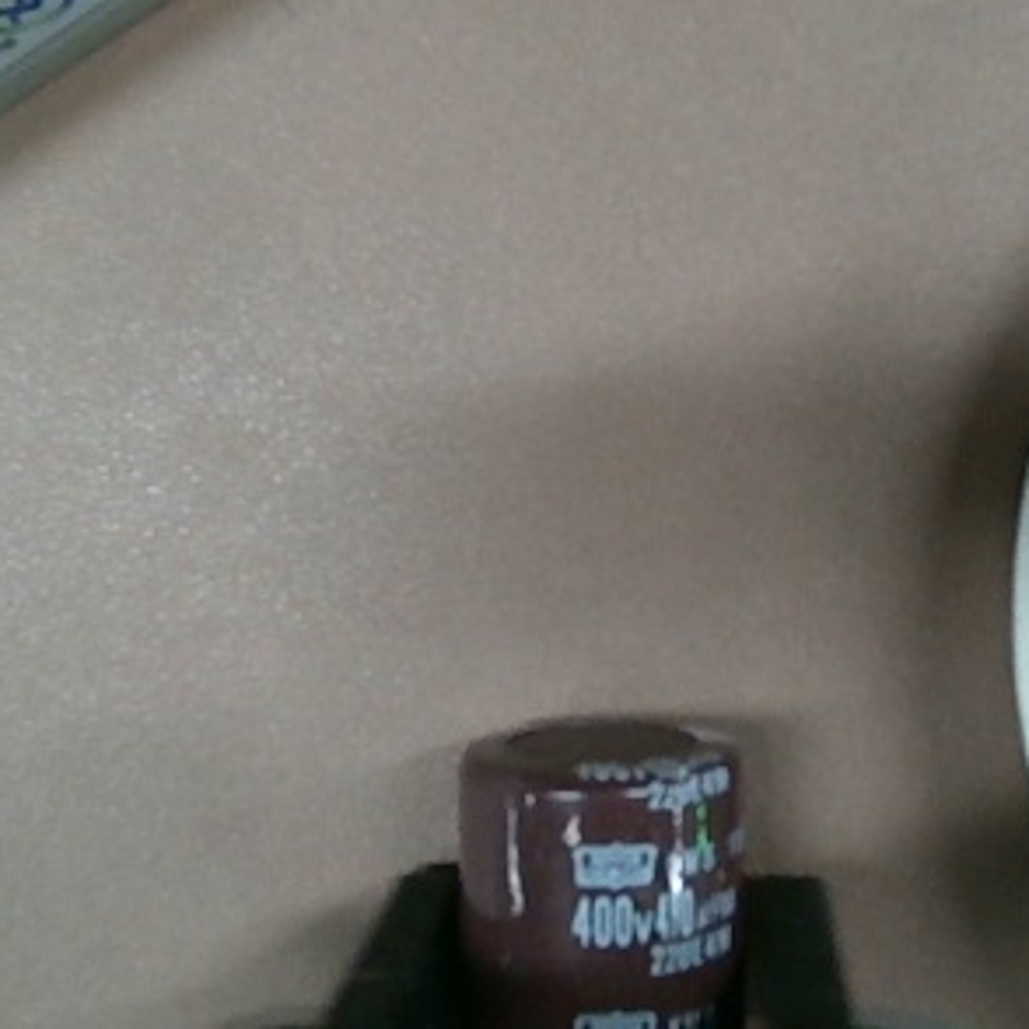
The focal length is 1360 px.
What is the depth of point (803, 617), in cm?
15.9
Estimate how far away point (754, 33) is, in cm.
15.8
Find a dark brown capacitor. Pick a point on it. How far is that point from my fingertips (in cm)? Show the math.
Where the fingertips would meet: pixel (605, 1000), depth ~ 16.4 cm
Dark brown capacitor: pixel (596, 894), depth ~ 12.9 cm
Ahead = object depth - fingertip depth = 12.9 - 16.4 = -3.5 cm
Right of the fingertips ~ 0.1 cm
Down from the fingertips ~ -2.4 cm
Distance = sqrt(ahead**2 + right**2 + down**2) = sqrt((-3.5)**2 + 0.1**2 + (-2.4)**2) = 4.2 cm
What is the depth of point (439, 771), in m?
0.159
